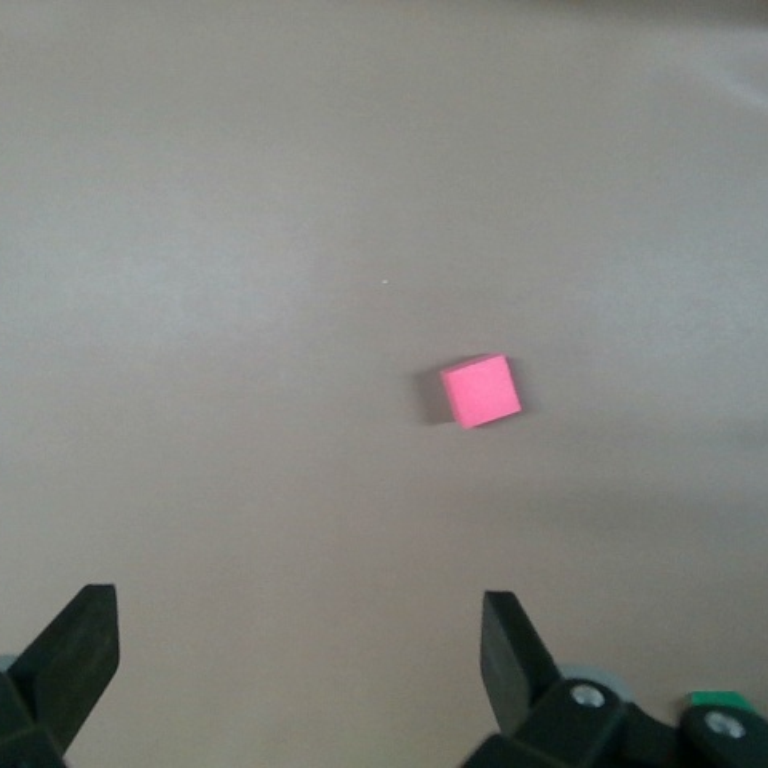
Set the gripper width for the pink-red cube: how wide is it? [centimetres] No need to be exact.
About 6 centimetres.
